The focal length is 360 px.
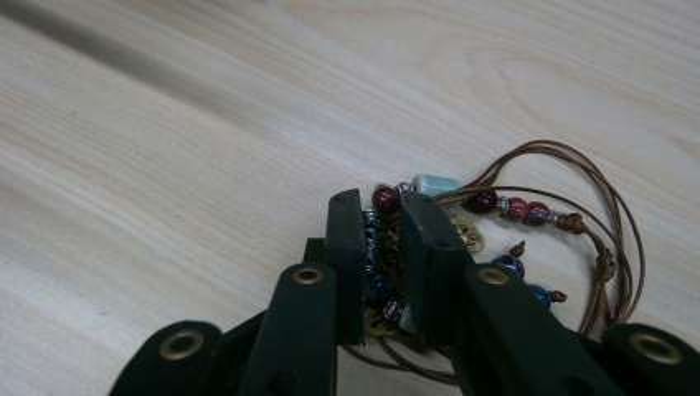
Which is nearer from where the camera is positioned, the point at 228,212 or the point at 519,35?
the point at 228,212

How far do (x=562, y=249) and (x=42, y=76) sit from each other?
0.190 meters

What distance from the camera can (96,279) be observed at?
0.348 feet

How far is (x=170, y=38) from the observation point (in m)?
0.136

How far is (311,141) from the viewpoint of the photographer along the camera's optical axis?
0.410 feet

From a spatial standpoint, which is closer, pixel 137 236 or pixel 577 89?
pixel 137 236

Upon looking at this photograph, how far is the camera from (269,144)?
0.124m

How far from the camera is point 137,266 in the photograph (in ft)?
0.354

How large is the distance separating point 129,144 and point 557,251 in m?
0.147

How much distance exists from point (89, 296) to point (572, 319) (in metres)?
0.146

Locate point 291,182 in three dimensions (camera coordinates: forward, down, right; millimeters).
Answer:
(120, -5, -19)

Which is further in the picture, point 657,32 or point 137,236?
point 657,32

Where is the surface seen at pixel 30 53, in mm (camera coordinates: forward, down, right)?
(130, -53, -116)

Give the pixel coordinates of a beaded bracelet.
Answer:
(514, 216)

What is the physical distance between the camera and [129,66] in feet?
0.429

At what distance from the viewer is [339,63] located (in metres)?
0.136

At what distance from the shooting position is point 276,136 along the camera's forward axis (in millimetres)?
125

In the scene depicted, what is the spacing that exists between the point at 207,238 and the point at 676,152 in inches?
6.70
